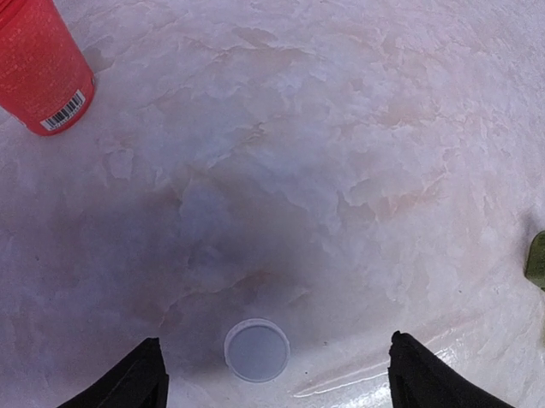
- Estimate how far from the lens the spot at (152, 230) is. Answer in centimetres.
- 14.1 cm
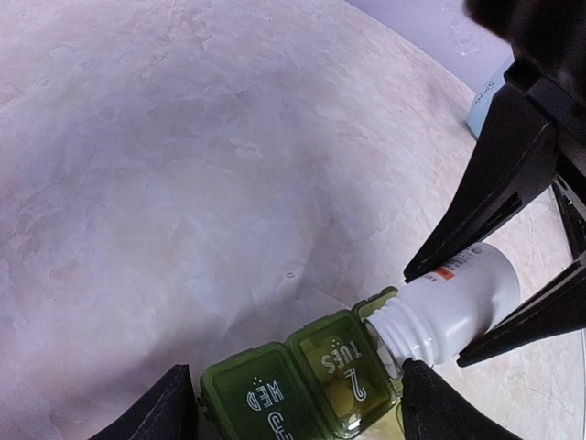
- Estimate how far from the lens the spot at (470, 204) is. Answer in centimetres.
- 9.2 cm
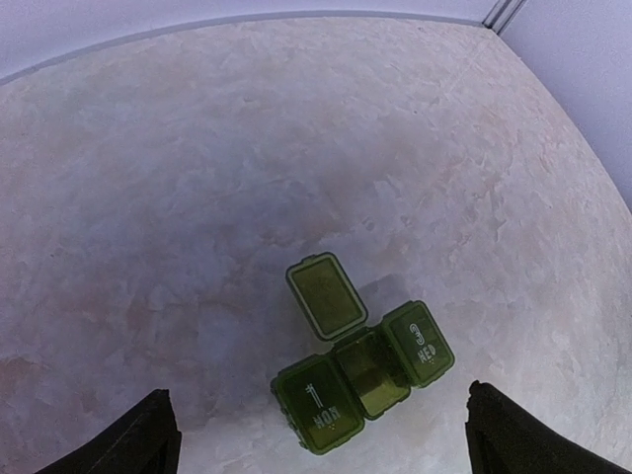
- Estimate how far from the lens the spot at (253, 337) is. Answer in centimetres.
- 16.7 cm
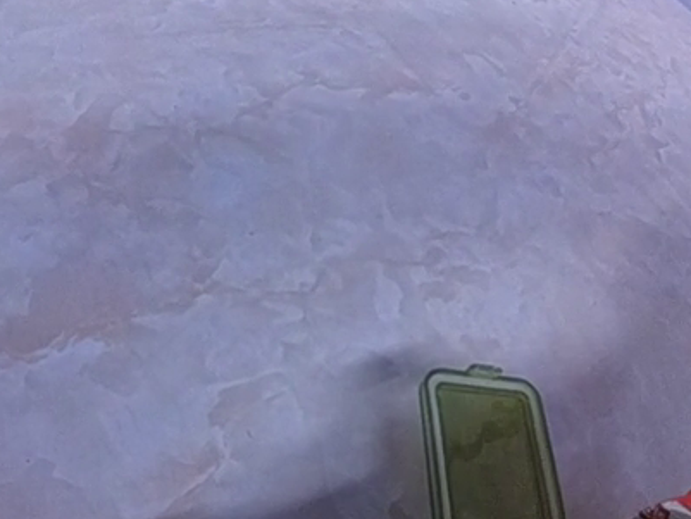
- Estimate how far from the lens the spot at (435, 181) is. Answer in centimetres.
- 19.1 cm
